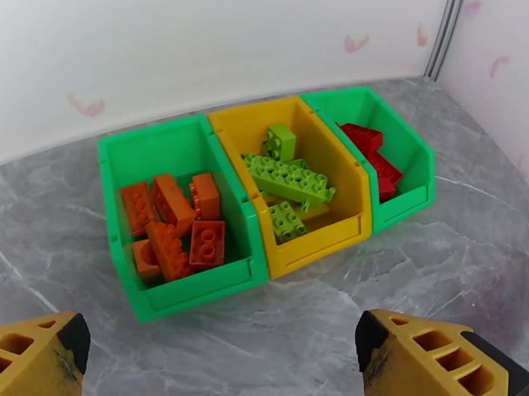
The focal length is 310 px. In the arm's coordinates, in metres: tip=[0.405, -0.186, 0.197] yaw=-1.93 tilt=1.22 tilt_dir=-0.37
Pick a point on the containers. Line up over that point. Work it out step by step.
Containers: pixel (192, 293)
Going straight down, the gripper lands at: (218, 379)
Error right in the picture: about -0.023 m
Error up in the picture: about 0.072 m
Picture right, in the arm's axes = (cos(yaw), sin(yaw)) = (cos(-1.93), sin(-1.93)) = (-0.352, -0.936)
Picture up, in the arm's axes = (-sin(yaw), cos(yaw)) = (0.936, -0.352)
Move = error right * picture right + error up * picture up = -0.023 * (-0.352, -0.936) + 0.072 * (0.936, -0.352) = (0.075, -0.004) m
New position = tip + move = (0.405, -0.186) + (0.075, -0.004) = (0.480, -0.190) m
Length of the move = sqrt(0.075^2 + (-0.004)^2) = 0.075 m
Lined up before moving (within 0.02 m)? 0.075 >= 0.02, so no
